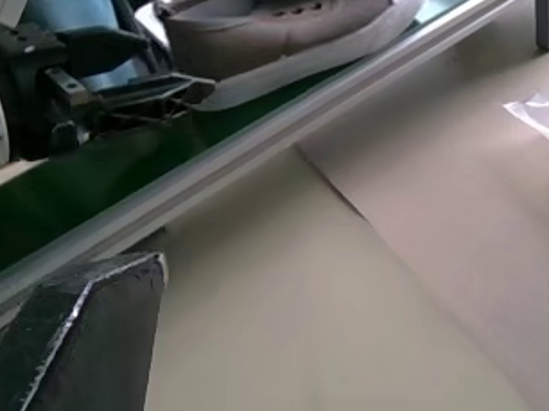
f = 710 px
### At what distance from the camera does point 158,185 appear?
38.6 cm

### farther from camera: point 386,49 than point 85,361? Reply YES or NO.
YES

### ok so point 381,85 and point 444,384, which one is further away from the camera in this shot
point 381,85

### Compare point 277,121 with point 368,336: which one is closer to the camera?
point 368,336

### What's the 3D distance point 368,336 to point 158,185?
13.7 cm

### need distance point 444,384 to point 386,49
23.2 cm

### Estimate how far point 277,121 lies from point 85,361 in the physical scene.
35.7 cm

